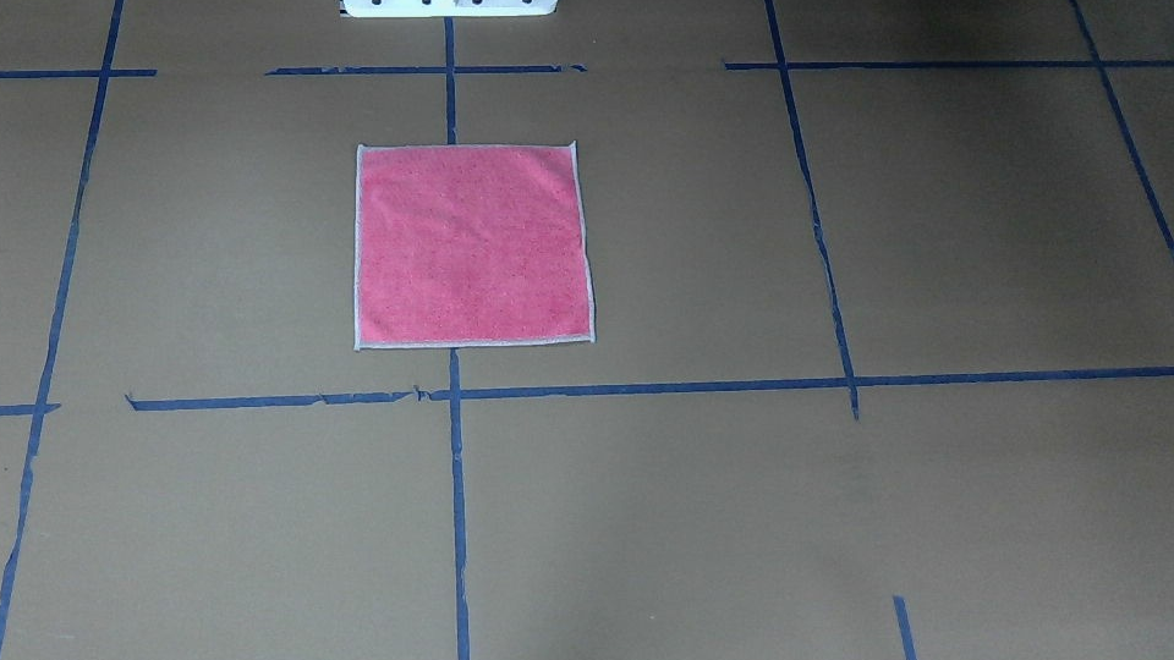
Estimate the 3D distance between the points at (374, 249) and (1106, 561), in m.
0.771
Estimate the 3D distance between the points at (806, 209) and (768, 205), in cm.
4.1
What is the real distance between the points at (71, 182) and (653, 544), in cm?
71.7
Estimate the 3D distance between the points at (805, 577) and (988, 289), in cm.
38.6
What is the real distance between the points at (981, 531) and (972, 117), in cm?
49.3
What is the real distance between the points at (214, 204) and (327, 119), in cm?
15.9
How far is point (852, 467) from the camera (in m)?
0.821
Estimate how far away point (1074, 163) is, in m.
0.979
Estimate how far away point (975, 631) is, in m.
0.764
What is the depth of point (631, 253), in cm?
90.9
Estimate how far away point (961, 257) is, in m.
0.925
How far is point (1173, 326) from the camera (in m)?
0.898
